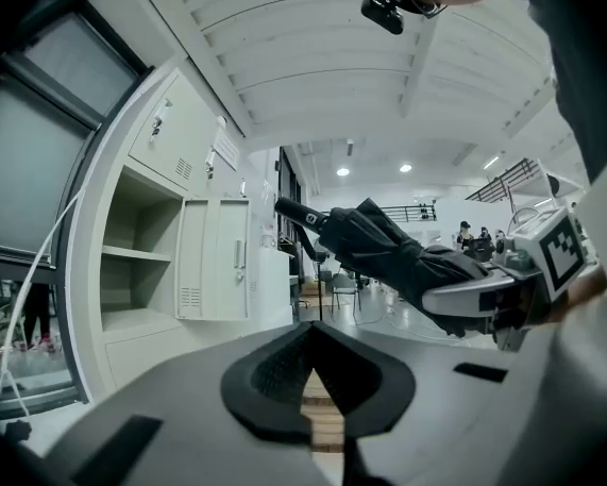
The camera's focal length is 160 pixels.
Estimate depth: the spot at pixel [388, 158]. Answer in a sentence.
The camera is separated from the spot at pixel [388, 158] by 4.44 m.
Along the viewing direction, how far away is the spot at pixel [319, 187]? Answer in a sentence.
The camera's distance to the spot at pixel [319, 187] comes out to 6.47 m.
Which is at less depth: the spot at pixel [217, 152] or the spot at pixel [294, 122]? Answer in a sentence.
Of the spot at pixel [217, 152] and the spot at pixel [294, 122], the camera is closer to the spot at pixel [217, 152].
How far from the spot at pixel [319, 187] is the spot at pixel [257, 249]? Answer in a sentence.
The Euclidean distance from the spot at pixel [257, 249] to the spot at pixel [319, 187] measures 5.97 m.
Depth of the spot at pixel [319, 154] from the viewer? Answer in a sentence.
The depth of the spot at pixel [319, 154] is 4.84 m.
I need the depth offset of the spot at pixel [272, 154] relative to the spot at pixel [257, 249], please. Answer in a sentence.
The distance from the camera to the spot at pixel [272, 154] exceeds that to the spot at pixel [257, 249] by 1.57 m.
